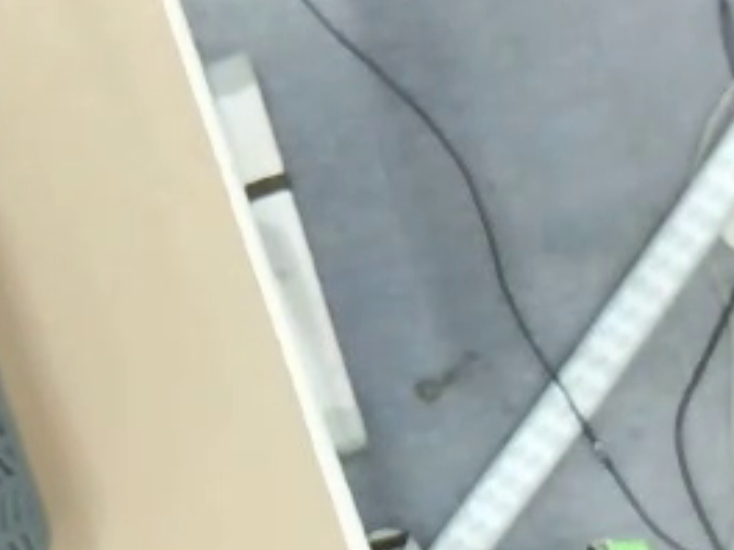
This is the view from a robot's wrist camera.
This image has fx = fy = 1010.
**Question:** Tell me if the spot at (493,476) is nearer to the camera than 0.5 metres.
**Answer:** No

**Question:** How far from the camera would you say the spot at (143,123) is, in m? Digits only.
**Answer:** 0.377

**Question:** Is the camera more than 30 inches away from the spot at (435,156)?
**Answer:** Yes

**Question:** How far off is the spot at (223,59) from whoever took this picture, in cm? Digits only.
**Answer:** 130.5

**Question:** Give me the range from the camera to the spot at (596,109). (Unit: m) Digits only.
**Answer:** 1.251

